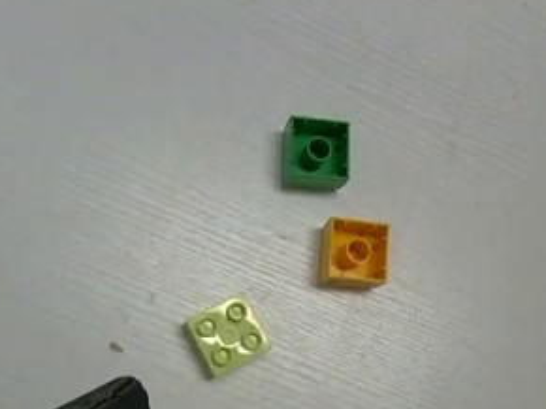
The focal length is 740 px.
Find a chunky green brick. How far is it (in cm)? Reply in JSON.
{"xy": [313, 146], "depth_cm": 38.8}
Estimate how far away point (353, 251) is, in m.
0.392
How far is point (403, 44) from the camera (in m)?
0.428
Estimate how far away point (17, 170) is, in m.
0.356
